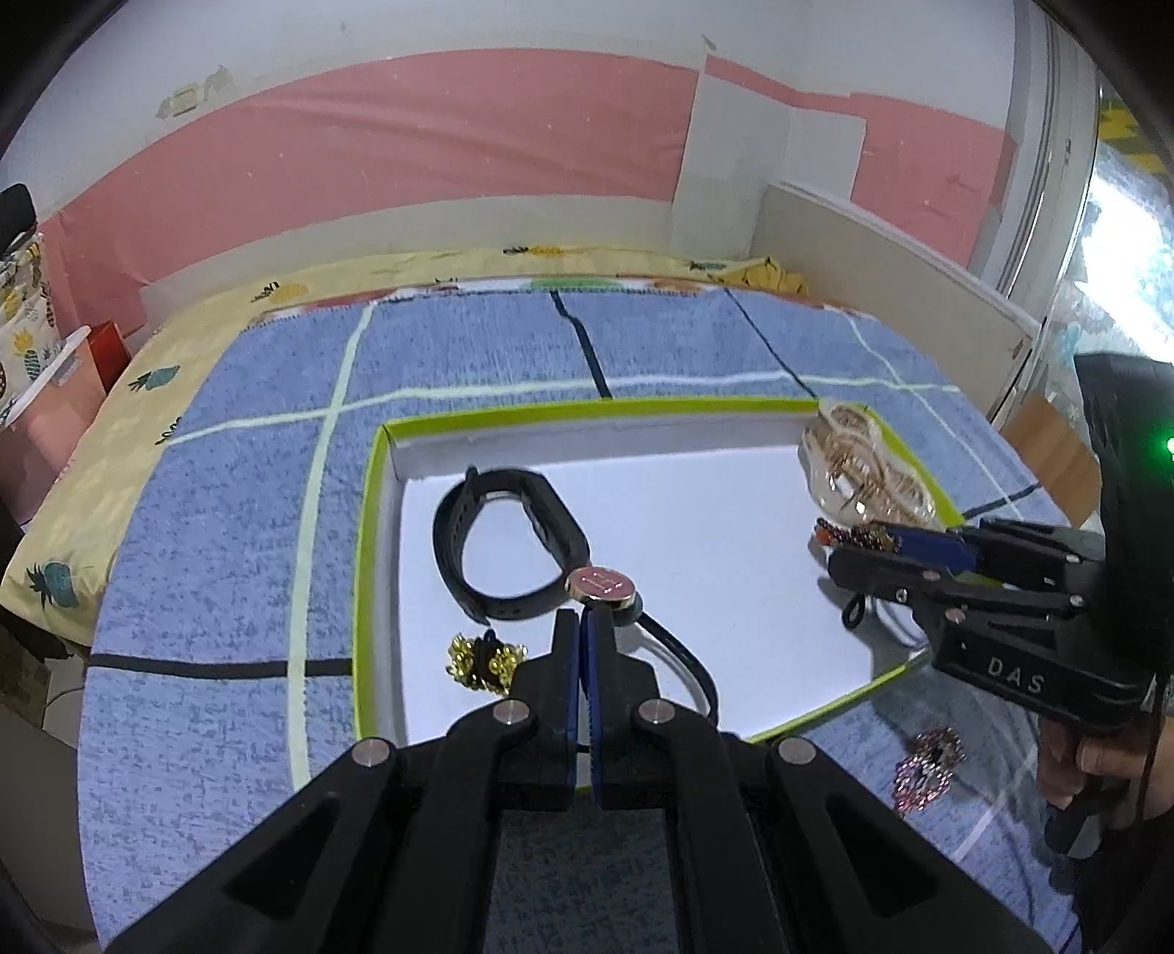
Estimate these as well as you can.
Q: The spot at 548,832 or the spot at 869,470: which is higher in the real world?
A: The spot at 869,470.
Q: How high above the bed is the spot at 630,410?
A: Roughly 2.4 cm.
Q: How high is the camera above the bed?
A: Roughly 14.8 cm.
